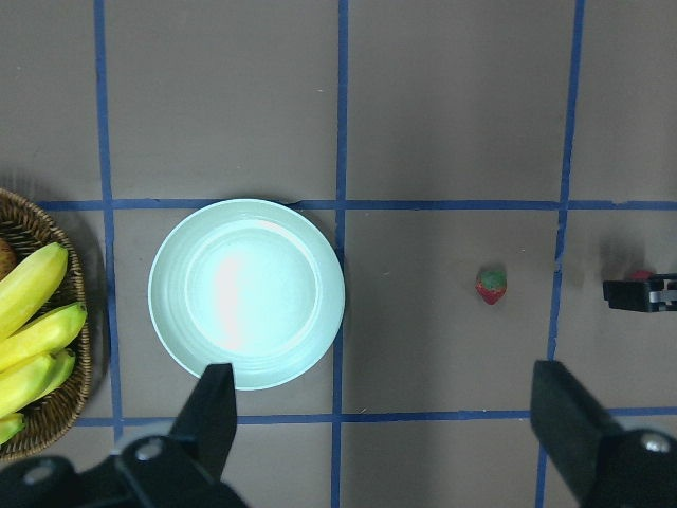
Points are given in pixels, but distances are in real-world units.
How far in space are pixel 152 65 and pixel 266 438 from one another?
0.408 metres

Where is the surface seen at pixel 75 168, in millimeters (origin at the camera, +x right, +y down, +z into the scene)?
(-273, -84, 496)

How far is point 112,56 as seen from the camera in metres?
0.484

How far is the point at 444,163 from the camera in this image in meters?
0.515

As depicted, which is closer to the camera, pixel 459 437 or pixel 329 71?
pixel 329 71

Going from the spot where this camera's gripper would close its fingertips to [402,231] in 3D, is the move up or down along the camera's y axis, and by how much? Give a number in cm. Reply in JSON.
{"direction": "up", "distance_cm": 6.1}

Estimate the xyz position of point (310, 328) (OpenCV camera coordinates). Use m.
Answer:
(-0.038, 0.080, 0.521)

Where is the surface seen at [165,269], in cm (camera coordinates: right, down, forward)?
(-18.2, 1.7, 49.7)

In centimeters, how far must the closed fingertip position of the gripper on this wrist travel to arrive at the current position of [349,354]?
38.6

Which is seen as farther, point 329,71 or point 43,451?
point 43,451

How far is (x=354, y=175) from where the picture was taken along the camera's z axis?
0.512 metres

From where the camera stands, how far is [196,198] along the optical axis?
507 mm

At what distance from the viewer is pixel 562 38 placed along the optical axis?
50.4 centimetres

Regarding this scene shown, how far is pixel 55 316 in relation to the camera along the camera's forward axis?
45.2 cm

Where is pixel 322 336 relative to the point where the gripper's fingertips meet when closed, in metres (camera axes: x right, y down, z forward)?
(-0.037, 0.048, 0.356)

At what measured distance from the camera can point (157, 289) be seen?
1.631 feet

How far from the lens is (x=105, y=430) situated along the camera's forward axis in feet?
1.757

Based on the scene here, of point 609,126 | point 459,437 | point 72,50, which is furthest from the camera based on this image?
point 459,437

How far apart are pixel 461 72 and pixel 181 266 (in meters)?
0.347

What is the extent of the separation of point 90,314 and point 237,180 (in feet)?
0.688

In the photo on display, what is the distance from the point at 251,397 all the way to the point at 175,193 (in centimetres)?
23.2

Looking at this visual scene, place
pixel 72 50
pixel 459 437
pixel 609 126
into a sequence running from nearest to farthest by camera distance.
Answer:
1. pixel 72 50
2. pixel 609 126
3. pixel 459 437

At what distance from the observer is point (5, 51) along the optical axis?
47.8cm

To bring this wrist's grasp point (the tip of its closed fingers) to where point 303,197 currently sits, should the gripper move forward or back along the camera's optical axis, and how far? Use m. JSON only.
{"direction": "forward", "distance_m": 0.353}

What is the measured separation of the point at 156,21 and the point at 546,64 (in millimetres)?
393

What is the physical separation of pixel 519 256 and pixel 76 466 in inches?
21.04

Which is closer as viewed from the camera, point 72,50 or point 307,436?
point 72,50
